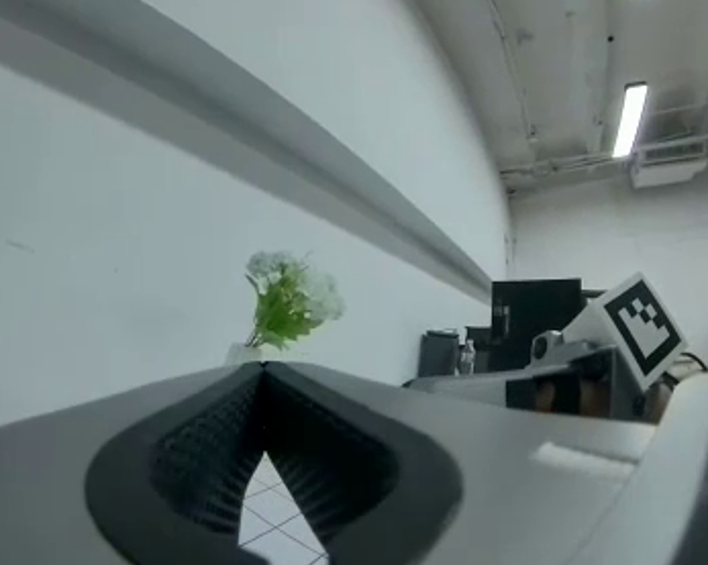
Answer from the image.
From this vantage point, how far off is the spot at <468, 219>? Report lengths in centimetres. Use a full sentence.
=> The range from the camera to the spot at <468, 219> is 202.0 cm.
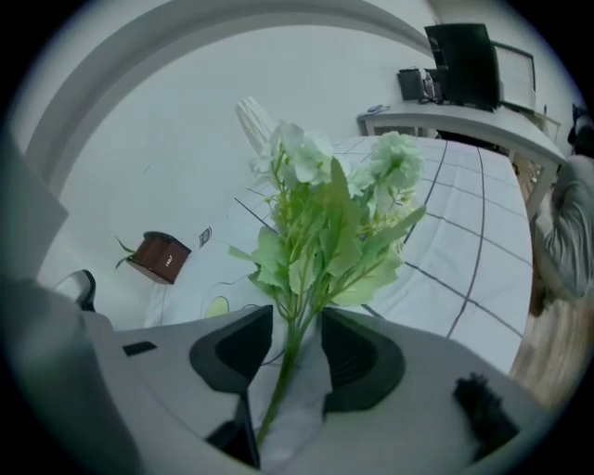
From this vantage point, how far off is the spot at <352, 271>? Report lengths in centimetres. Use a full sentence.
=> The range from the camera to the spot at <352, 271> is 10.6 cm.
